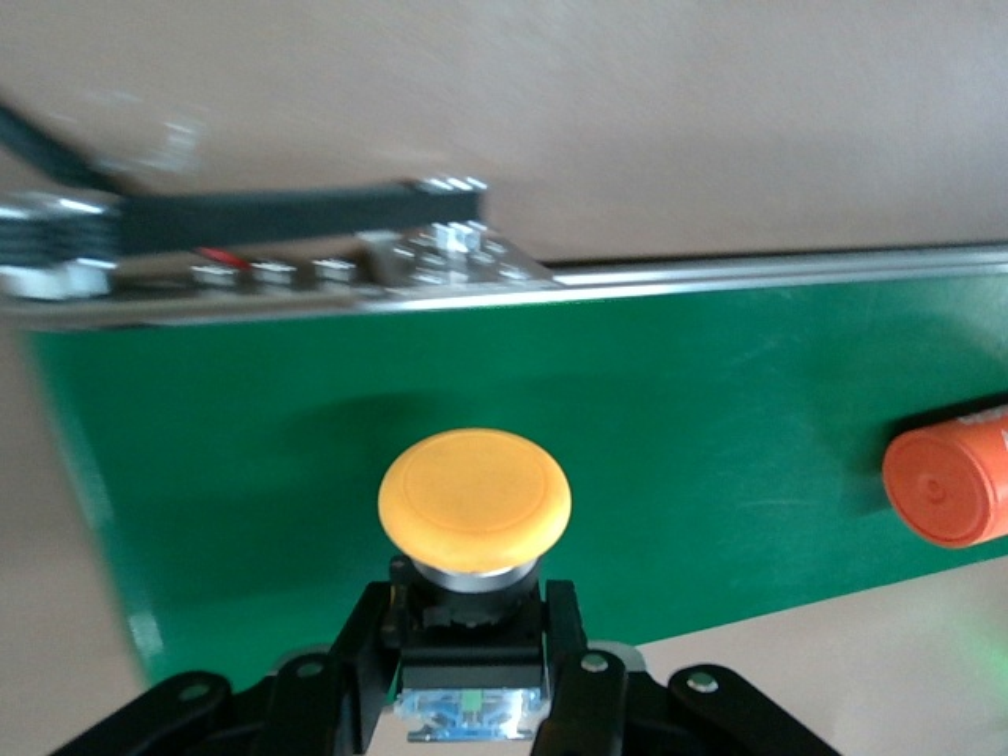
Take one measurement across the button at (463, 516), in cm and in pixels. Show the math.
Real size: about 3.7 cm
Edges: (416, 564), (535, 445)
Size in the image = sqrt((535 - 416)^2 + (564 - 445)^2) = 168 px
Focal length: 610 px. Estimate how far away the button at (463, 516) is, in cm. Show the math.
Distance from the camera = focal length * real size / size in the image = 610 * 3.7 / 168 = 13.4 cm
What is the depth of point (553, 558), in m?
0.211
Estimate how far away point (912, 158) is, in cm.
26.9
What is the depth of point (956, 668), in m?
0.496
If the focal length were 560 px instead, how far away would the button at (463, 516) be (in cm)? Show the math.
Distance from the camera = focal length * real size / size in the image = 560 * 3.7 / 168 = 12.3 cm
